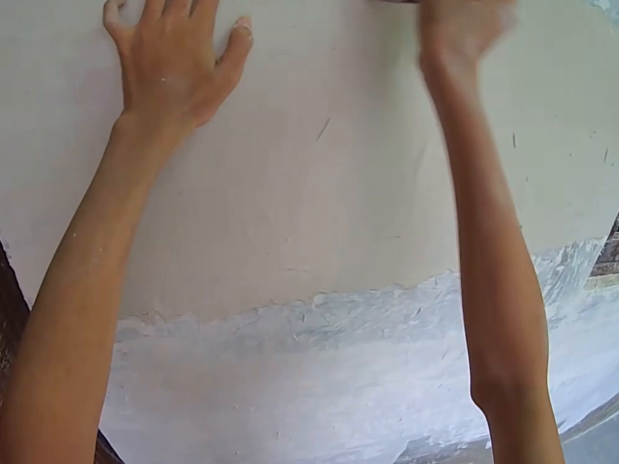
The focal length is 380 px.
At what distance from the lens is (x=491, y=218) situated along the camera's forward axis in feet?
0.777

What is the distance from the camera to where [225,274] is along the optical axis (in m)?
0.420

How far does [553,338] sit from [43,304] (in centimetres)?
87.0

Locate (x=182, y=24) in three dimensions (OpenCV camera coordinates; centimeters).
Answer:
(-9.1, -15.5, 23.8)

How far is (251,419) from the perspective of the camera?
608mm

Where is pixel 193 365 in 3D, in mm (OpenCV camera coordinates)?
(-164, 190, 497)

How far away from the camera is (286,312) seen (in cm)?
47.2

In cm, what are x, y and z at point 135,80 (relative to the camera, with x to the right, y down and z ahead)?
(-12.5, -11.3, 24.1)

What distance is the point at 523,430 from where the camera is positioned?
0.212m

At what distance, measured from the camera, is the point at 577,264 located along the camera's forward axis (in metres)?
0.545

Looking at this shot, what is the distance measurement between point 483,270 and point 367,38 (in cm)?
21.7

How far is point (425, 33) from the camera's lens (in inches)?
8.74

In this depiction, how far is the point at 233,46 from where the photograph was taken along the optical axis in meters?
0.259

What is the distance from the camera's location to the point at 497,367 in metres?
0.245
